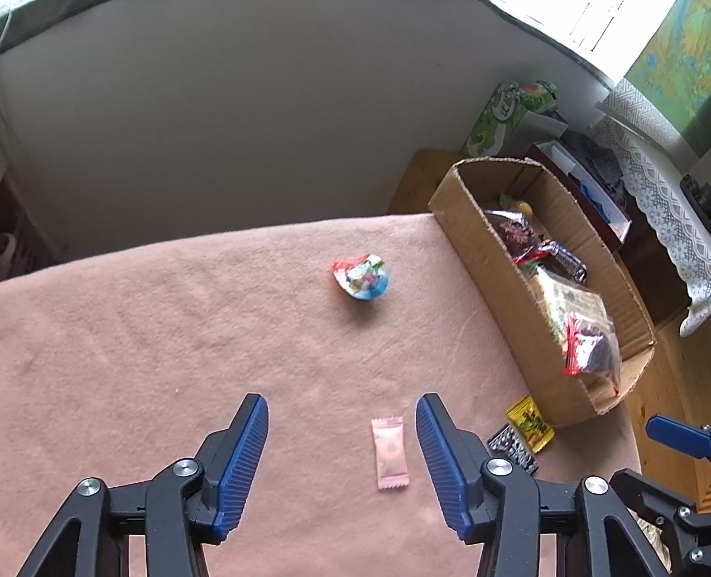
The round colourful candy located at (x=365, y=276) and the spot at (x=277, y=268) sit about 3 inches from each other.
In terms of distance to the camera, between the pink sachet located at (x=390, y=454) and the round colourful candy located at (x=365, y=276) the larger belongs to the round colourful candy.
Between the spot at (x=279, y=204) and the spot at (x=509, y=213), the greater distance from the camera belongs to the spot at (x=279, y=204).
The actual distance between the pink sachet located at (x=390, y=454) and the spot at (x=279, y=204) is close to 30 inches.
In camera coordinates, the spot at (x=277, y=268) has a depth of 10 inches.
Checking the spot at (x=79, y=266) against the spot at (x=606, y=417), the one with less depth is the spot at (x=79, y=266).
